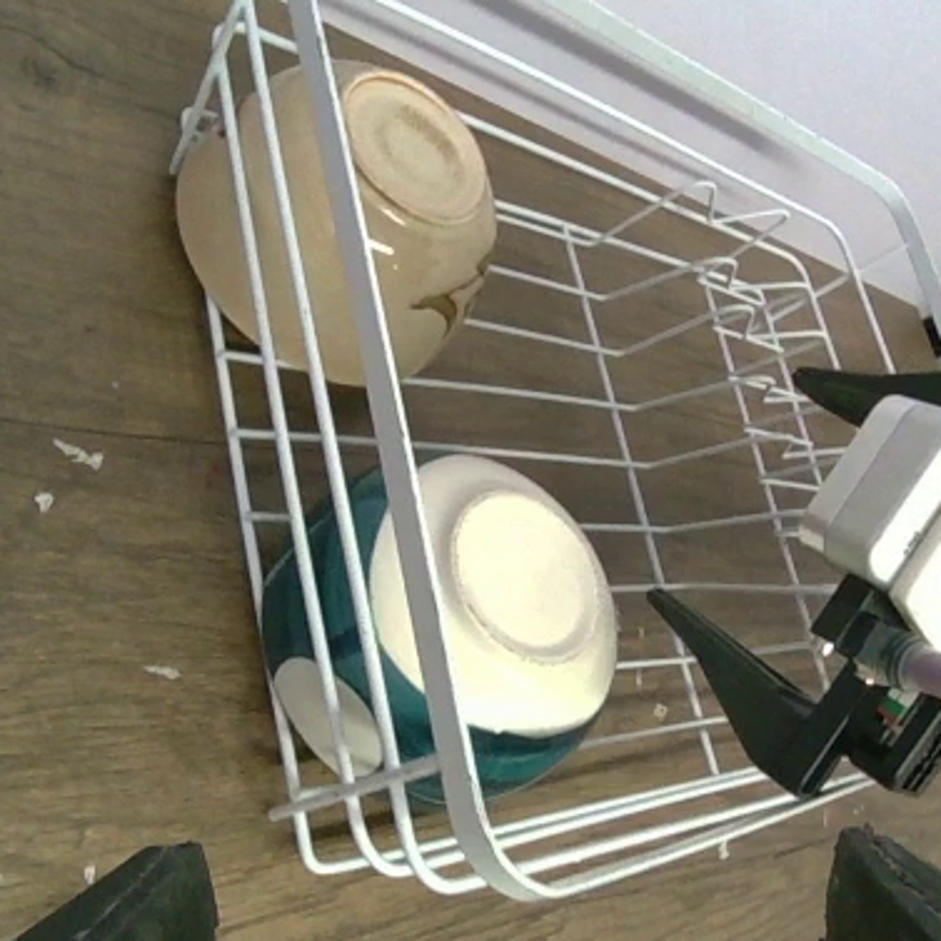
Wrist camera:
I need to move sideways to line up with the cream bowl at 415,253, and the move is 3.3cm to the left.
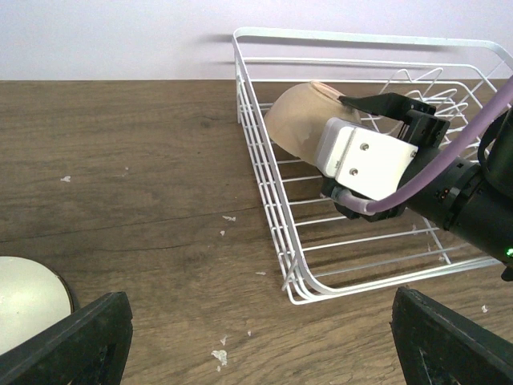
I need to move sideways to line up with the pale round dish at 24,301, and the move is 17.3cm to the left.
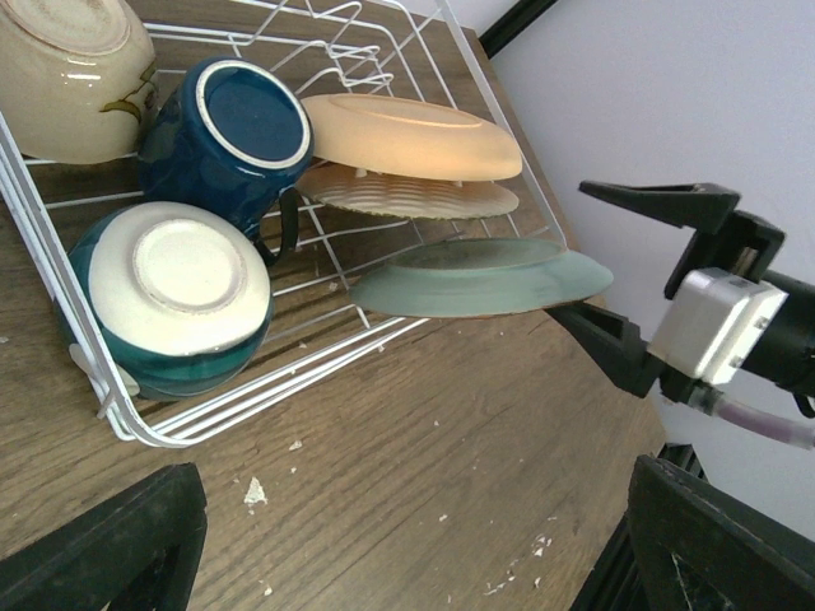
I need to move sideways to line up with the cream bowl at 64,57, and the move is 18.2cm to the left.
